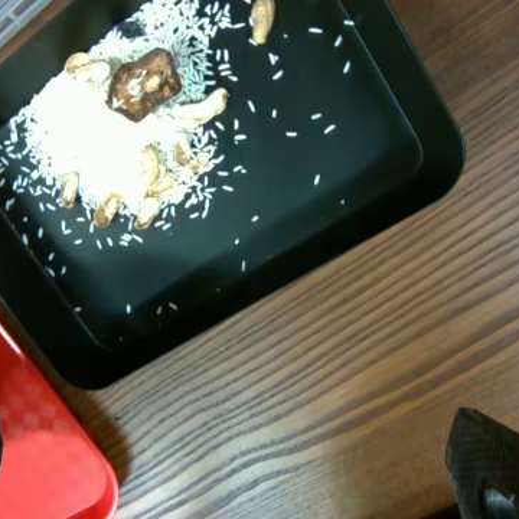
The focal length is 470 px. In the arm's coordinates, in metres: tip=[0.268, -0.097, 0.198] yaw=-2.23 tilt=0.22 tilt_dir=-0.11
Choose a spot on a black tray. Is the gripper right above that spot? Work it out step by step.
Black tray: at (387, 160)
Going straight down, the gripper lands at: (263, 236)
Gap right in the picture ~ 0.071 m
Gap up in the picture ~ 0.046 m
Picture right, in the arm's axes = (cos(yaw), sin(yaw)) = (cos(-2.23), sin(-2.23)) = (-0.612, -0.790)
Picture up, in the arm's axes = (-sin(yaw), cos(yaw)) = (0.790, -0.612)
Move = gap right * picture right + gap up * picture up = 0.071 * (-0.612, -0.790) + 0.046 * (0.790, -0.612) = (-0.007, -0.084) m
New position = tip + move = (0.268, -0.097) + (-0.007, -0.084) = (0.261, -0.181) m
Distance to move = sqrt((-0.007)**2 + (-0.084)**2) = 0.084 m
Lined up (within 0.02 m)? 0.084 >= 0.02, so no
